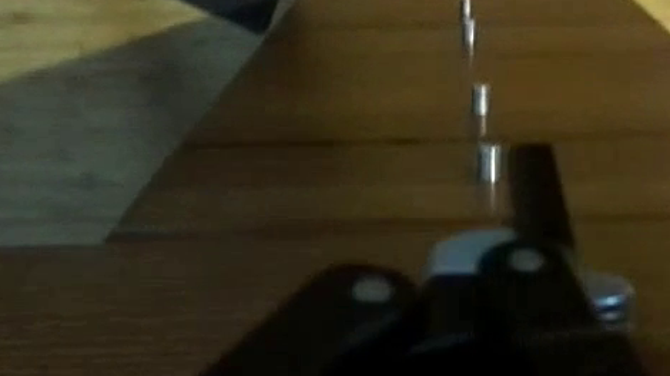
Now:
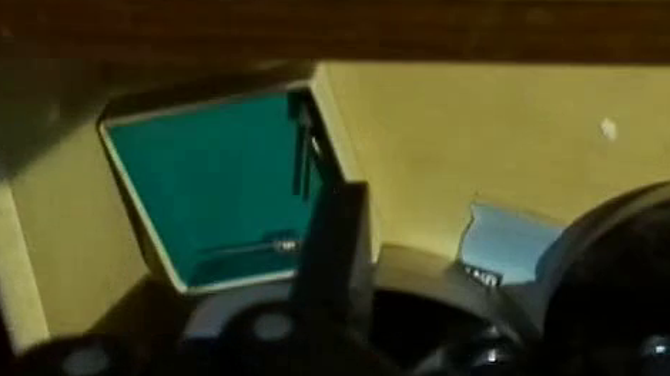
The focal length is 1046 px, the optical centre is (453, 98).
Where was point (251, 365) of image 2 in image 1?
on the gripper
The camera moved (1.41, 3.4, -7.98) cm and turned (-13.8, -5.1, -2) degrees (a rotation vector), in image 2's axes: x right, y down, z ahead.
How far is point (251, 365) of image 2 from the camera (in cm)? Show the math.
Match in image 1: it moves with the camera, so can't triangulate
Depth by eye: about 11.0 cm
